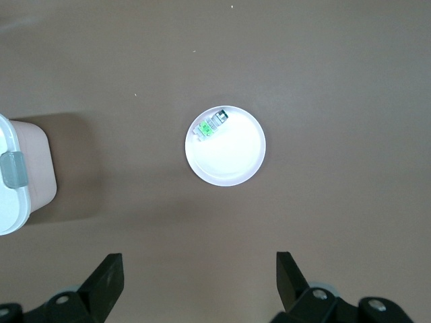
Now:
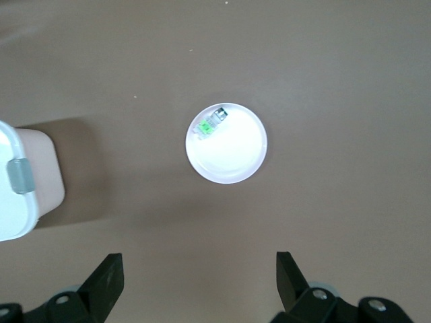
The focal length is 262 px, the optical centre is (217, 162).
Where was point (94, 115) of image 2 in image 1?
[92, 111]
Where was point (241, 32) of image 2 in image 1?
[245, 37]
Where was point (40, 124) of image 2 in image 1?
[35, 117]
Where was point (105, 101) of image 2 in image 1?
[104, 98]
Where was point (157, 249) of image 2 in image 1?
[150, 250]
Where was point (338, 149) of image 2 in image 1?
[334, 157]
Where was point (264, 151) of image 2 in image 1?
[262, 155]
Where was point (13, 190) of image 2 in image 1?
[5, 184]
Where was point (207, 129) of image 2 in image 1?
[207, 131]
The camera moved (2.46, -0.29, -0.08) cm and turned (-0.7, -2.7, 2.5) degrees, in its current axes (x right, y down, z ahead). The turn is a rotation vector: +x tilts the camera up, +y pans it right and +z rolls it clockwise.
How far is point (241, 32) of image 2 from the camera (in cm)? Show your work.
In image 1: (245, 37)
Lens distortion: small
With the camera's turn undone = (245, 37) rotated by (0.7, 2.7, -2.5) degrees = (252, 31)
Disparity in x = 252 − 241 = 11 px
Pixels from centre = 252 − 217 = 35 px
Depth = (focal length × move right − pixels from centre × move ahead) ÷ disparity = (262 × 2.46 − 35 × (-0.08)) ÷ 11 = (644.52 − (-2.8)) ÷ 11 = 647.32 ÷ 11 = 58.8 cm
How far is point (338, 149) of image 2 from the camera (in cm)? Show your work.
In image 1: (334, 157)
Lens distortion: small
With the camera's turn undone = (334, 157) rotated by (0.7, 2.7, -2.5) degrees = (349, 148)
Disparity in x = 349 − 338 = 11 px
Pixels from centre = 349 − 217 = 132 px
Depth = (focal length × move right − pixels from centre × move ahead) ÷ disparity = (262 × 2.46 − 132 × (-0.08)) ÷ 11 = (644.52 − (-10.56)) ÷ 11 = 655.08 ÷ 11 = 59.6 cm
